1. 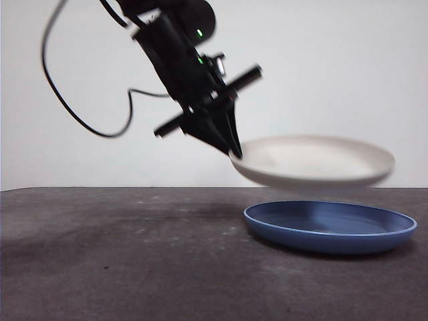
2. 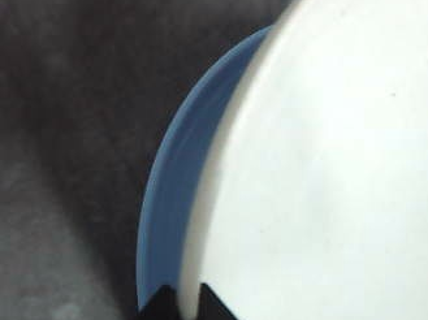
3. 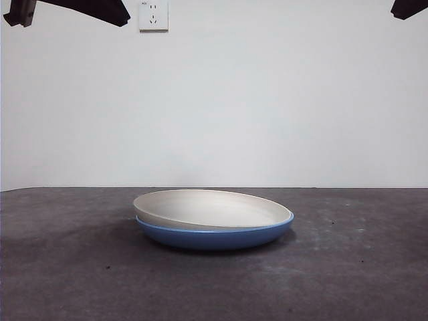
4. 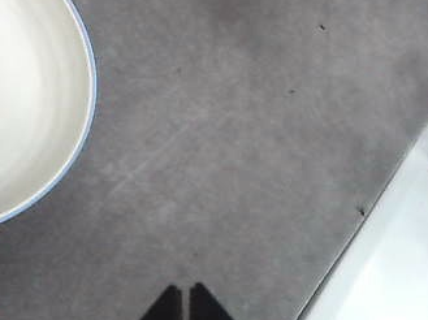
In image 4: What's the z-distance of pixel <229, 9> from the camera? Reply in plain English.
46.1 centimeters.
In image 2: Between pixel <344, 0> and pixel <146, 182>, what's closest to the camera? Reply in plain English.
I'd say pixel <344, 0>.
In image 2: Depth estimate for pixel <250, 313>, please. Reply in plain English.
I'd estimate 13.5 centimeters.
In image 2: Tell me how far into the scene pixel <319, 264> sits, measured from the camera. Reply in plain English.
Maybe 14.6 centimeters.
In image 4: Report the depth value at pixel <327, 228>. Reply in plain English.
43.6 centimeters or so.
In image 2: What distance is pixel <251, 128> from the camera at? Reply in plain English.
12.6 centimeters.
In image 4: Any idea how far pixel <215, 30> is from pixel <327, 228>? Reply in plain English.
About 16.9 centimeters, straight-line.
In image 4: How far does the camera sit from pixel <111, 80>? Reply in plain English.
Close to 38.6 centimeters.
